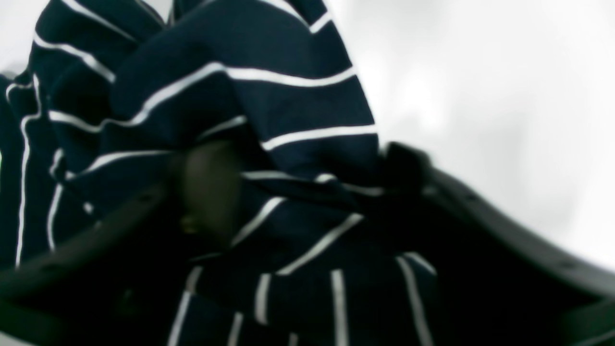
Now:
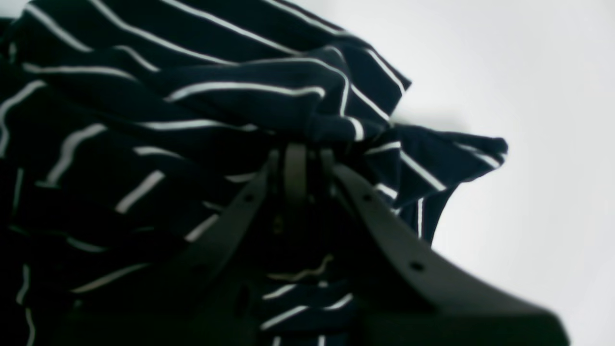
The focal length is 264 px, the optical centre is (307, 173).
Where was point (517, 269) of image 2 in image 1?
out of view
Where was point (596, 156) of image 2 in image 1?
out of view
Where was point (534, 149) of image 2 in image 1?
out of view
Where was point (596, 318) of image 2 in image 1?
out of view
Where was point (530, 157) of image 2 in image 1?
out of view
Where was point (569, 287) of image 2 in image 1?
out of view
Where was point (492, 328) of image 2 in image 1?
on the gripper
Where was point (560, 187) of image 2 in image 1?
out of view
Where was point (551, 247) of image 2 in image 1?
out of view
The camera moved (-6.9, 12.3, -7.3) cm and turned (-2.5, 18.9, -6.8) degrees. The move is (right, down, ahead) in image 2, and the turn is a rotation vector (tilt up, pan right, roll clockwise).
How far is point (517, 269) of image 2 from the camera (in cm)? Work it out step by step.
In image 1: out of view, so can't triangulate
Estimated depth ~ 20.8 cm
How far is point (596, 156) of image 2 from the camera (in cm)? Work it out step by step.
In image 1: out of view, so can't triangulate
Estimated depth ~ 22.4 cm
